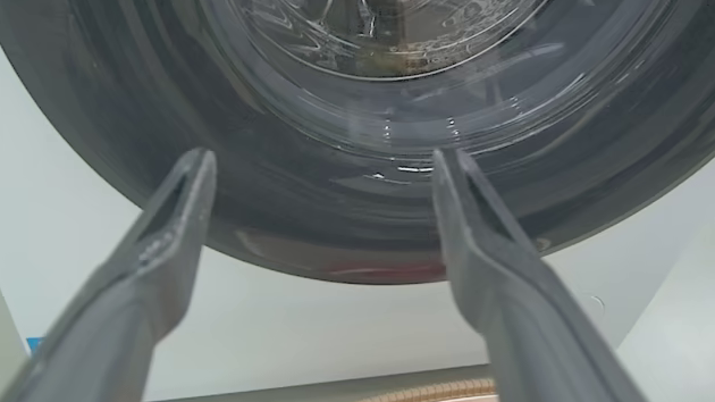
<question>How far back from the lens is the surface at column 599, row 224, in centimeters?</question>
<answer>41.2 cm.</answer>
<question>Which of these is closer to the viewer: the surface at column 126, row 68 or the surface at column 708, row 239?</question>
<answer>The surface at column 126, row 68.</answer>
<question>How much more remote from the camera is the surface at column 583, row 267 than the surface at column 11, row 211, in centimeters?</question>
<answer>17.5 cm.</answer>
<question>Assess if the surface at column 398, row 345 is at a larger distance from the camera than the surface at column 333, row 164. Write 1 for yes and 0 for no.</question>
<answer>1</answer>
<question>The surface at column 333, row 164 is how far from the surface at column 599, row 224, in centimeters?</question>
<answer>19.7 cm.</answer>
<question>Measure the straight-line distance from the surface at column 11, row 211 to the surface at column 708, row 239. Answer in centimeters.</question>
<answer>88.6 cm.</answer>
